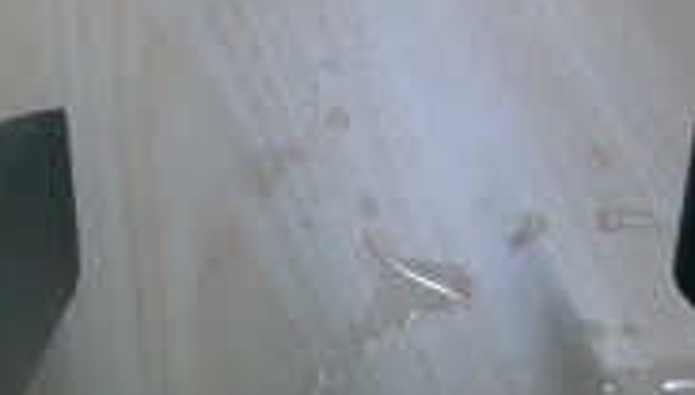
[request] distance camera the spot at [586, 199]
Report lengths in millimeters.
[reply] Somewhere near 140 millimeters.
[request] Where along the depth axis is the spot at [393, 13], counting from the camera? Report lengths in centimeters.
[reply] It's about 15.4 centimeters away.
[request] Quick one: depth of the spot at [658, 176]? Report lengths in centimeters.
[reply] About 14.2 centimeters.
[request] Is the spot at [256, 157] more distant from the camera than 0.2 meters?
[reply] no
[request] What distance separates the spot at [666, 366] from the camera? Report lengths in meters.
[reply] That's 0.130 meters.
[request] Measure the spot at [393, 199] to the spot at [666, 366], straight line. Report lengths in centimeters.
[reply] Roughly 4.8 centimeters in a straight line.
